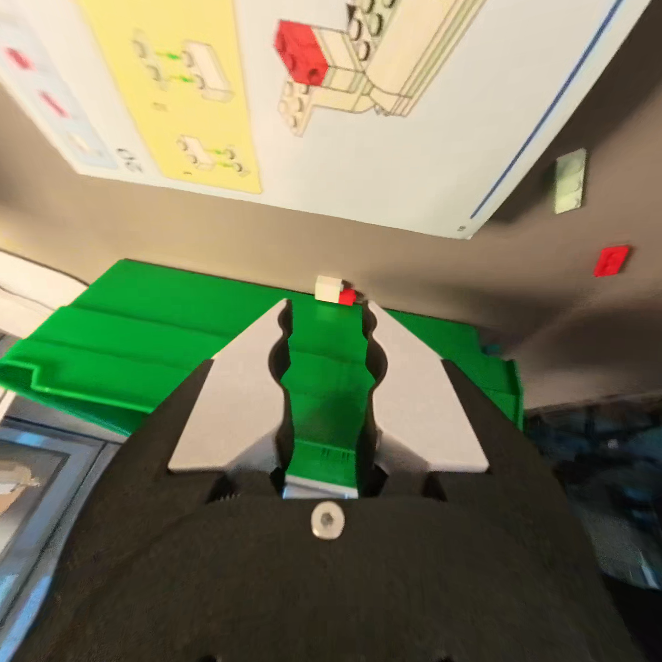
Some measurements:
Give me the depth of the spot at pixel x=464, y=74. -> 71 mm
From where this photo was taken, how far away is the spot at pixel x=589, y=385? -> 236 mm
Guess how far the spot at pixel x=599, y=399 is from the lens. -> 1946 mm
